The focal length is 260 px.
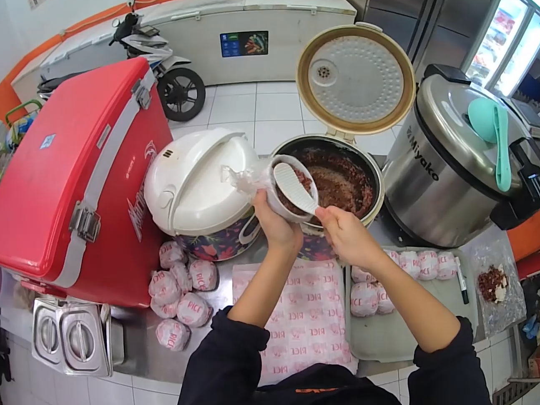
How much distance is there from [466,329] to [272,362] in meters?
0.417

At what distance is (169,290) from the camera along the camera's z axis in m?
0.526

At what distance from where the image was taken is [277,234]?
358 millimetres

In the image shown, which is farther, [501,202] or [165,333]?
[165,333]

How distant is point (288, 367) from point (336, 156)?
1.674 feet

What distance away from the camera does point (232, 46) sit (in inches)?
77.45

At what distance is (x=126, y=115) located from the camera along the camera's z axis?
16.65 inches

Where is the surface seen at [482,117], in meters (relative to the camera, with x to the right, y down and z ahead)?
(0.400, -0.174, 0.347)

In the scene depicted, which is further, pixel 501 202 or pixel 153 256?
pixel 153 256

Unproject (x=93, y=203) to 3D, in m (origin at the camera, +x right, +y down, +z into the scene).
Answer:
(-0.283, -0.004, 0.339)

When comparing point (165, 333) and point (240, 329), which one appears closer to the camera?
point (240, 329)

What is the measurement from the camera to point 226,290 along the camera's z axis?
59.5cm

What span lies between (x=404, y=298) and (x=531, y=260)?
1762 millimetres

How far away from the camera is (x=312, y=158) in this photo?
24.51 inches

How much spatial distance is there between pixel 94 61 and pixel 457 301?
124.37 inches

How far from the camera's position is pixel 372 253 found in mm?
307

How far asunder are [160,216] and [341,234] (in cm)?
32.1

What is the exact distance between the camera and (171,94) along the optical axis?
2002 millimetres

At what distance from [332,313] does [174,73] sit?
230.7 cm

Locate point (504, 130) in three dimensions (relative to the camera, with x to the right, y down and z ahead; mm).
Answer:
(418, -142, 303)

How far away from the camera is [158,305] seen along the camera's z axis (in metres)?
0.535
